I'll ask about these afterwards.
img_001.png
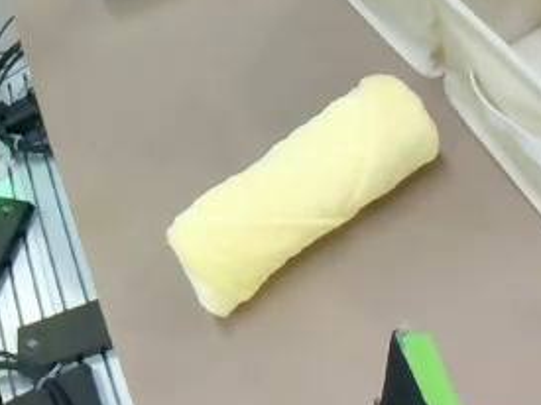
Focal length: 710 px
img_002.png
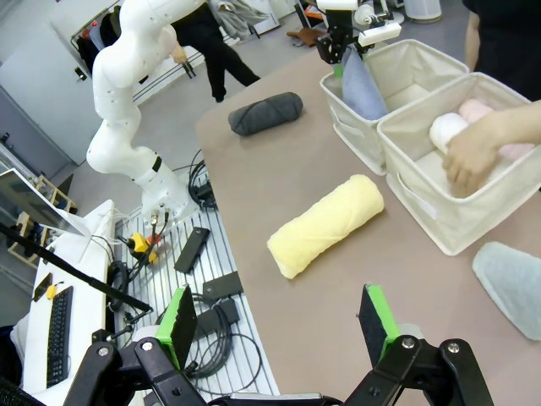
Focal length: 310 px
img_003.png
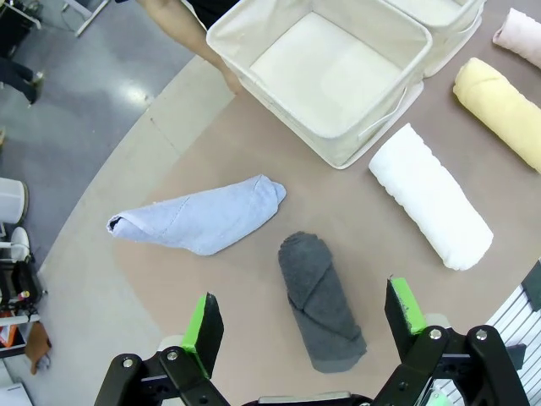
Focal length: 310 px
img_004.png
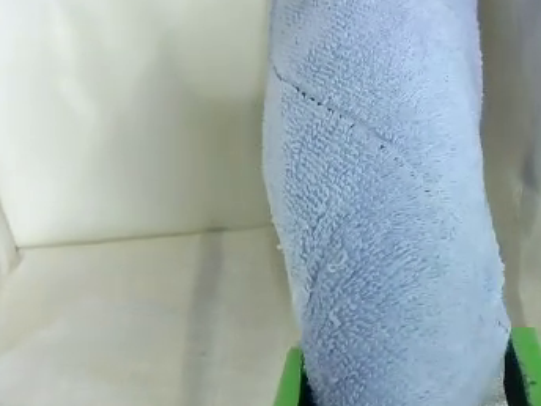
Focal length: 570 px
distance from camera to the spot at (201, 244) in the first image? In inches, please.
about 20.5 inches
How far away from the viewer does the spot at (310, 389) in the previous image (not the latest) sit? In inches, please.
about 18.0 inches
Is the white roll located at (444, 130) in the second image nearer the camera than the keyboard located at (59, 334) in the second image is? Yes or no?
yes
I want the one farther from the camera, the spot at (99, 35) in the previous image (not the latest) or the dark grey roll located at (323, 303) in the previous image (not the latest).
the spot at (99, 35) in the previous image (not the latest)
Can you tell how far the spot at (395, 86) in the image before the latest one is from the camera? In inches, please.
about 13.0 inches
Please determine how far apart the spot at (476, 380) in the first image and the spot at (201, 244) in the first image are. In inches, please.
about 8.7 inches
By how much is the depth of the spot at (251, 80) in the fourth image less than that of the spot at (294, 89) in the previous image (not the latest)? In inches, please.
9.6 inches
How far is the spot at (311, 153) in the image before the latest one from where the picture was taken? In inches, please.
about 19.6 inches
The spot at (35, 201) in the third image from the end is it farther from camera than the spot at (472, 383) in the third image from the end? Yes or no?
yes
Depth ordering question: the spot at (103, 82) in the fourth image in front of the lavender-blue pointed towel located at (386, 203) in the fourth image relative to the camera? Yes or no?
no
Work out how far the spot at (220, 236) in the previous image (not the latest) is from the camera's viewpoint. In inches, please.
about 18.5 inches
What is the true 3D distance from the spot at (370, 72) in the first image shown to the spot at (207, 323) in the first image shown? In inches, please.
about 10.7 inches
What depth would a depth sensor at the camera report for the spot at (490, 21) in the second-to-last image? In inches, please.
about 16.1 inches
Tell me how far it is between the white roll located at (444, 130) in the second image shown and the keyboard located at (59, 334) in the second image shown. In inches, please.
about 50.3 inches
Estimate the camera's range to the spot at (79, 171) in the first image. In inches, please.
about 27.6 inches
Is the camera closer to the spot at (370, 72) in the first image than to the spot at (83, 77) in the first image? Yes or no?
yes
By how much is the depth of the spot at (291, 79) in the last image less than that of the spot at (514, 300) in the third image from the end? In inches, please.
6.9 inches
